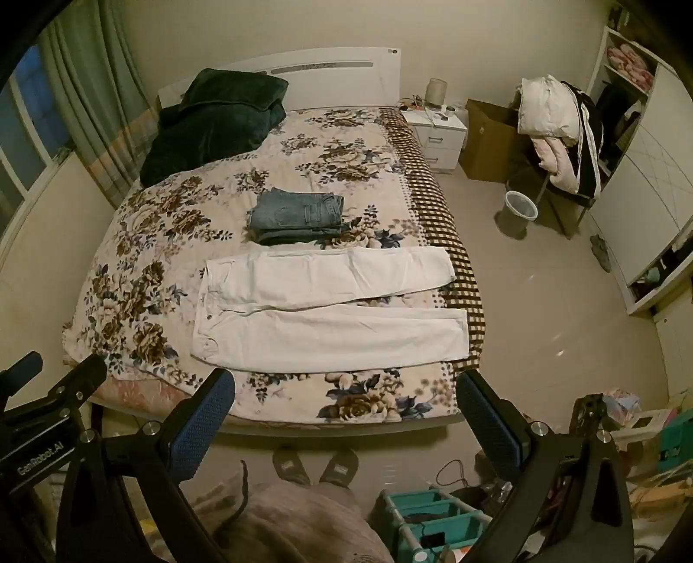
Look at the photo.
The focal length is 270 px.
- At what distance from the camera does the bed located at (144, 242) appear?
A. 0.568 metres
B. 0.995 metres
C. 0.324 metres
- B
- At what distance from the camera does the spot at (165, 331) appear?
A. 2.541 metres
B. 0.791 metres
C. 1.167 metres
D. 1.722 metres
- B
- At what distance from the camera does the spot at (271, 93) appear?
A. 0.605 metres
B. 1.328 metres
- B
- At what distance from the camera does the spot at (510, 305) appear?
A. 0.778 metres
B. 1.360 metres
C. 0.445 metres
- B
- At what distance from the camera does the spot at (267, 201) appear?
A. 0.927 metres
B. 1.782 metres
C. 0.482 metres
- A
